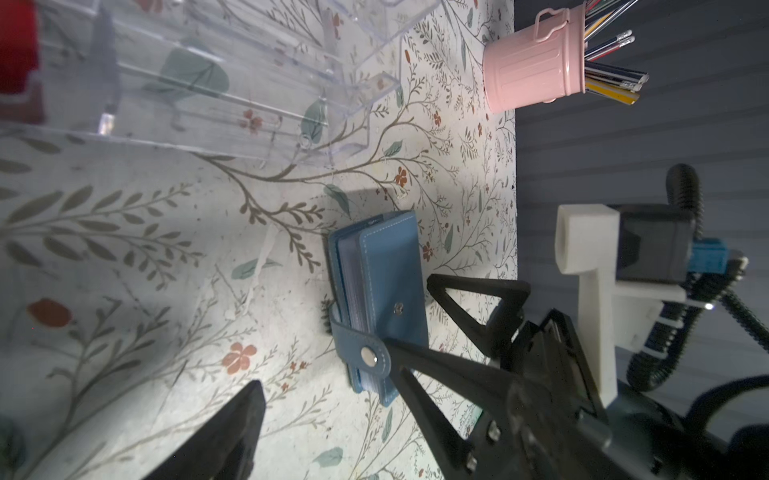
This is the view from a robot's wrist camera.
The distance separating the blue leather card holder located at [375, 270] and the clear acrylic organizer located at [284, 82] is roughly 105 mm.
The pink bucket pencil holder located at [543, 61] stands 106 mm high.
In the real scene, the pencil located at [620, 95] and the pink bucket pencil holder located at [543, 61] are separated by 96 mm, point to point.
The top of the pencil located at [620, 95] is 159 mm above the tabletop.
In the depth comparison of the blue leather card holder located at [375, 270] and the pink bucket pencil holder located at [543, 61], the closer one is the blue leather card holder.
